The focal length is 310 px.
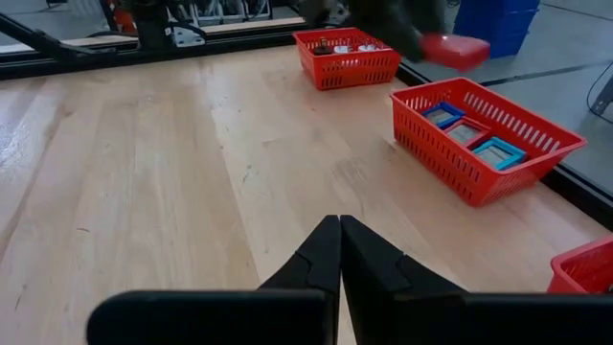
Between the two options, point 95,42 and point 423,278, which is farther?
point 95,42

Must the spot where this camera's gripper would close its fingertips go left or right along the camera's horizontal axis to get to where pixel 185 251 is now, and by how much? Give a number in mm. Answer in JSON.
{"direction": "left", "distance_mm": 112}

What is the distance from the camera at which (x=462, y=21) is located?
9.175 ft

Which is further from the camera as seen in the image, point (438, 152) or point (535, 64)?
point (535, 64)

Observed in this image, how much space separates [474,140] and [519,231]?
0.323 feet

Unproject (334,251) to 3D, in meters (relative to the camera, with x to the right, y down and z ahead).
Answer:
(0.006, 0.019, 0.076)

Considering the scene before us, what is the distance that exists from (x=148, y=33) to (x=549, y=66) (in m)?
3.146

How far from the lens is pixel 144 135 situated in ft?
1.254

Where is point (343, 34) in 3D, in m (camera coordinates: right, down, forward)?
(0.059, -0.235, 0.523)

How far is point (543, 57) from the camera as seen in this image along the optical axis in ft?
8.959

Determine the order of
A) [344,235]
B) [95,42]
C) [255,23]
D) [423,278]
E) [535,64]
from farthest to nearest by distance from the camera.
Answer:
1. [535,64]
2. [255,23]
3. [95,42]
4. [344,235]
5. [423,278]

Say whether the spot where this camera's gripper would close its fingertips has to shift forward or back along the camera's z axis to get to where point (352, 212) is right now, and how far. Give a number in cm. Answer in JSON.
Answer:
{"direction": "forward", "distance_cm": 18.1}

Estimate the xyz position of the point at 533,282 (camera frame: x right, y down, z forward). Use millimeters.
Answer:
(172, 82, 236)

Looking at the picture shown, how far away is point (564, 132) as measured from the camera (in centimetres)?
28.8

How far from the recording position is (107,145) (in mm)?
366

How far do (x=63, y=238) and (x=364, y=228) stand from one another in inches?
11.28

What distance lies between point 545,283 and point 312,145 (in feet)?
0.821

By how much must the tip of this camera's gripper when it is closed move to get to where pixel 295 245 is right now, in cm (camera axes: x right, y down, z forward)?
(-2.1, 4.1, 15.1)

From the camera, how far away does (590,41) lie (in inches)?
118.25

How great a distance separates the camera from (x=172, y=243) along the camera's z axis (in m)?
0.261

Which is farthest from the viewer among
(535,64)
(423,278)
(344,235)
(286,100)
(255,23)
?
(535,64)

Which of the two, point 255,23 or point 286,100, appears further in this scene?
point 255,23

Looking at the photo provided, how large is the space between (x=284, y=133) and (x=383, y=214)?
164 mm

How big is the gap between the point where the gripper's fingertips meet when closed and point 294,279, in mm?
49

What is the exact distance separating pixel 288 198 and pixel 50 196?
233 millimetres

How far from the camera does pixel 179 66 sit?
54.4 cm

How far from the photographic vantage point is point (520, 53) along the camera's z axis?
281.5 cm
